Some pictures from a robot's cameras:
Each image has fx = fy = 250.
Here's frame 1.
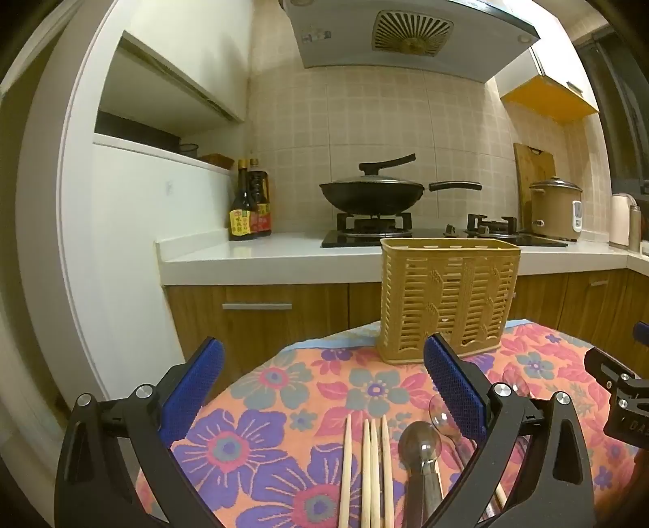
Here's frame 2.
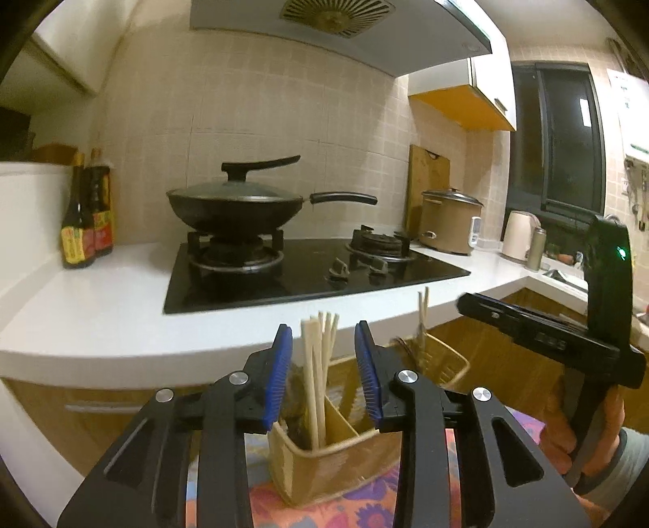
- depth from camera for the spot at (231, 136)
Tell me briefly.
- About 67.7 centimetres from the camera.
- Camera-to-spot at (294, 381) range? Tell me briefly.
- Somewhere near 17.9 centimetres.
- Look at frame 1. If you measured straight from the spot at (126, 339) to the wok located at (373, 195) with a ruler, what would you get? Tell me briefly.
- About 64.1 centimetres.
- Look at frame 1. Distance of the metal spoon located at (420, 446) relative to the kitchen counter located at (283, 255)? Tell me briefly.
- Looks like 36.7 centimetres.
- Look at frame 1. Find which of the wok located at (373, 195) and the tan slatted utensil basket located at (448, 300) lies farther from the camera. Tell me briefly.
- Farther: the wok
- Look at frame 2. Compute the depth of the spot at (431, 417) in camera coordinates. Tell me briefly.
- It's roughly 6.0 centimetres from the lens.
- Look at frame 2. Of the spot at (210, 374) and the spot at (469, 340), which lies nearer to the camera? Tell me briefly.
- Looks like the spot at (210, 374).
